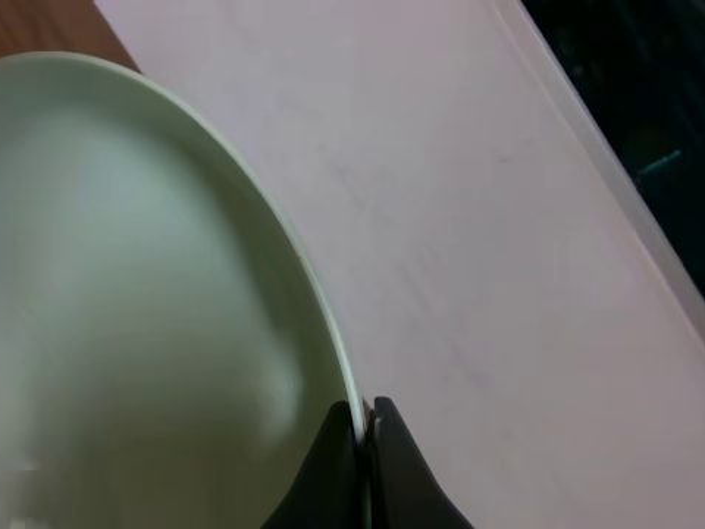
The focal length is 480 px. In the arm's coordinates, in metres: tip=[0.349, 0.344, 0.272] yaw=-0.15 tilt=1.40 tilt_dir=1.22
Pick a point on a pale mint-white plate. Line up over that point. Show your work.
Pale mint-white plate: pixel (116, 372)
Going straight down, the gripper lands at: (160, 522)
Error right in the image ~ -0.029 m
Error up in the image ~ 0.027 m
Image right, in the arm's axes = (cos(yaw), sin(yaw)) = (cos(-0.15), sin(-0.15)) = (0.989, -0.149)
Image up, in the arm's axes = (-sin(yaw), cos(yaw)) = (0.149, 0.989)
Move = error right * image right + error up * image up = -0.029 * (0.989, -0.149) + 0.027 * (0.149, 0.989) = (-0.025, 0.031) m
Target = tip + move = (0.349, 0.344) + (-0.025, 0.031) = (0.324, 0.375) m
Distance to move = sqrt((-0.025)**2 + 0.031**2) = 0.040 m
Lined up already (within 0.02 m)? 0.040 >= 0.02, so no
